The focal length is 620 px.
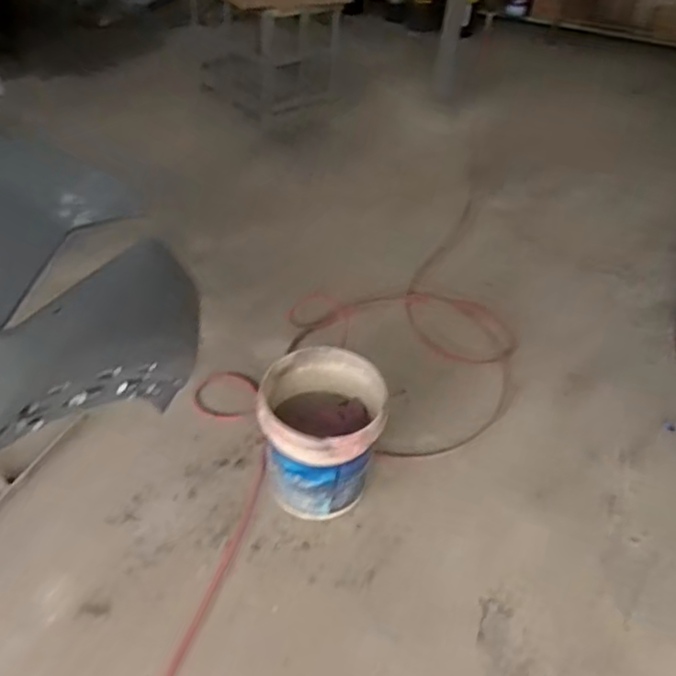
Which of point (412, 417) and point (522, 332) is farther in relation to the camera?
point (522, 332)

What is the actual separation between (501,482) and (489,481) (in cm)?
3.3

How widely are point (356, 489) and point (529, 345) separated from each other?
85.5 cm

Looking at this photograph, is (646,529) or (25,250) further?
(646,529)

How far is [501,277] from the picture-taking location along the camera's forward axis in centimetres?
228.7

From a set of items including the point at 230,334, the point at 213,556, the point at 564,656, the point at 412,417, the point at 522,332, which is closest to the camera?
the point at 564,656

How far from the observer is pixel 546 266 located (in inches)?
91.06

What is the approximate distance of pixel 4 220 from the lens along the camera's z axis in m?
1.002

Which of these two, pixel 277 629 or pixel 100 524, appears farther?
pixel 100 524

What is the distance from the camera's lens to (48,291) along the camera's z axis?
1.034m

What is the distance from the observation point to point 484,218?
2383 mm

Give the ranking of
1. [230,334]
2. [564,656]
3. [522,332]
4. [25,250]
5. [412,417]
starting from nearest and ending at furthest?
[25,250], [564,656], [412,417], [522,332], [230,334]

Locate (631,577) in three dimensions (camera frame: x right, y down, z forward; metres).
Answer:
(0.729, 0.594, 1.548)

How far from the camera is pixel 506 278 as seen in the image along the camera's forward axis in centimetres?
228.1

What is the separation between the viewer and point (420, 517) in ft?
5.457

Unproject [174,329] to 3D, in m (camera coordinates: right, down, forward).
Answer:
(-0.351, -0.019, 1.336)

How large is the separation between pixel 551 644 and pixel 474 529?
318 mm

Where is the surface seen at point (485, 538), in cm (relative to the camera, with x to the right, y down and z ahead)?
(38.3, 52.1, 161.8)

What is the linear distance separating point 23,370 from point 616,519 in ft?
4.844

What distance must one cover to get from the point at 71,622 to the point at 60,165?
1.201m

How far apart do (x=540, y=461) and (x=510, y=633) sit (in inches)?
20.10

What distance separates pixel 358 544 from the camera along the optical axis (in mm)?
1603

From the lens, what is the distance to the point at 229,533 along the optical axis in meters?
1.634
